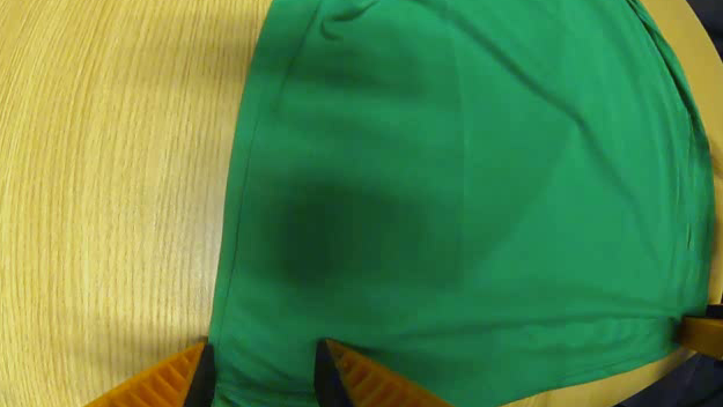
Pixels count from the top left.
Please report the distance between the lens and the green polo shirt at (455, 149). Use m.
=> 0.170 metres
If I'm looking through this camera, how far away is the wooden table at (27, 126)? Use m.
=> 0.124 metres
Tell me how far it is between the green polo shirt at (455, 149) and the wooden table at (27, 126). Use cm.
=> 21.3 centimetres
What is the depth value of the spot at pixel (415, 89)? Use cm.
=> 17.1 centimetres
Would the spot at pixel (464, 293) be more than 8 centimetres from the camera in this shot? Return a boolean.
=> True
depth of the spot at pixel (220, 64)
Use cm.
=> 15.3 centimetres
